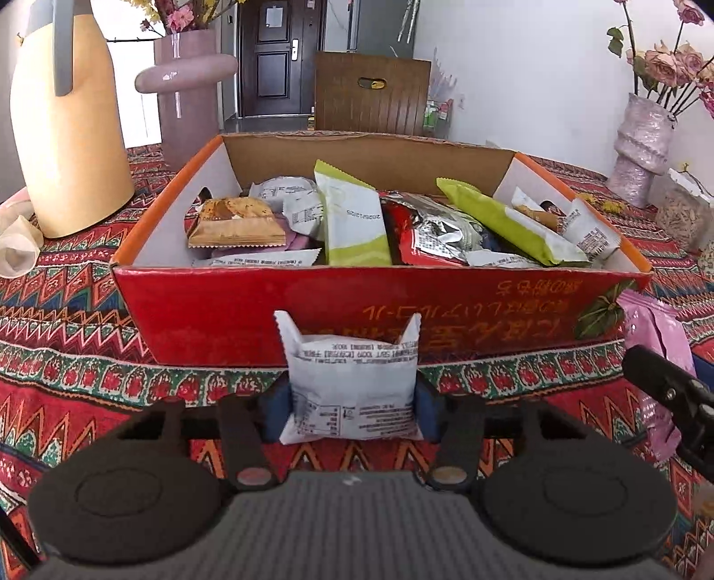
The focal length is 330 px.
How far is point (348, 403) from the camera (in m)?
0.127
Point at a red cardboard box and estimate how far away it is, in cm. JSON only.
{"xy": [197, 316], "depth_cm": 14.1}
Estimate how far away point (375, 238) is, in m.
0.213
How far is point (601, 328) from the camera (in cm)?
18.8
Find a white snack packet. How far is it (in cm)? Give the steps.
Location: (353, 387)
Edge pixels: (289, 377), (415, 377)
Span in the image = 415 − 289 = 126 px
True span ≈ 4.9 cm
Distance from the camera = focal length × true span / span in the image = 330 × 4.9 / 126 = 12.8 cm
